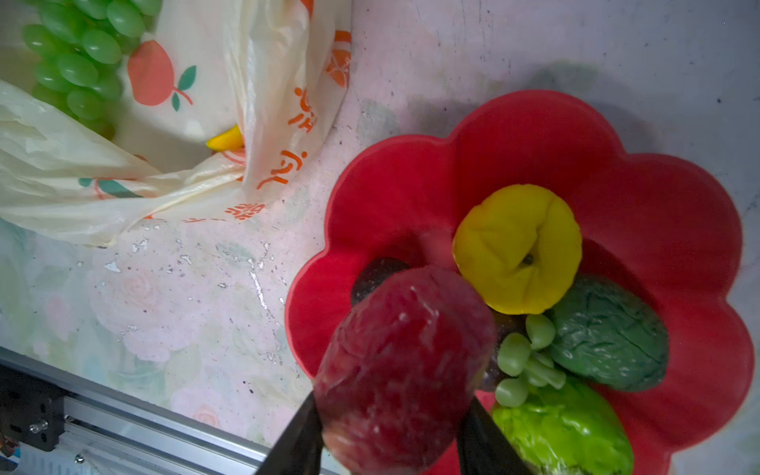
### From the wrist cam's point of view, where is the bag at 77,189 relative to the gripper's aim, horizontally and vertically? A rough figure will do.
188mm to the left / 44mm up

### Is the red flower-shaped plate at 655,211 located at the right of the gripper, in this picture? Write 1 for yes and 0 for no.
1

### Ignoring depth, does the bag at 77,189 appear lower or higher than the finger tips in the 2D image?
higher

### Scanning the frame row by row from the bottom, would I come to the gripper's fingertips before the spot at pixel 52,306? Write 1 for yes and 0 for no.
1

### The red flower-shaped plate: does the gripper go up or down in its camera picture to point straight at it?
up

